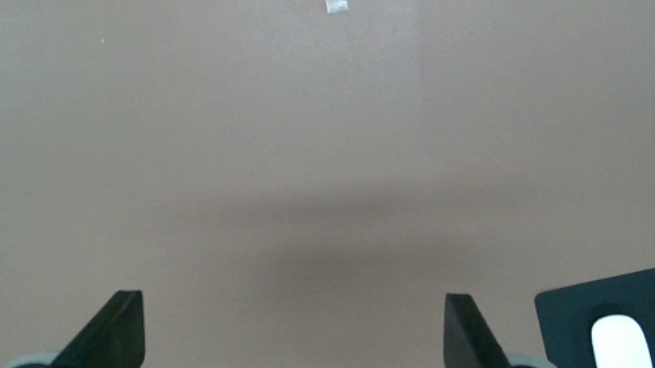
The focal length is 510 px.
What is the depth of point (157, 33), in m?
0.591
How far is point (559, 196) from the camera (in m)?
0.573
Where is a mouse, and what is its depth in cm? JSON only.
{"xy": [622, 358], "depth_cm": 56.1}
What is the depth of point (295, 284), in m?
0.600
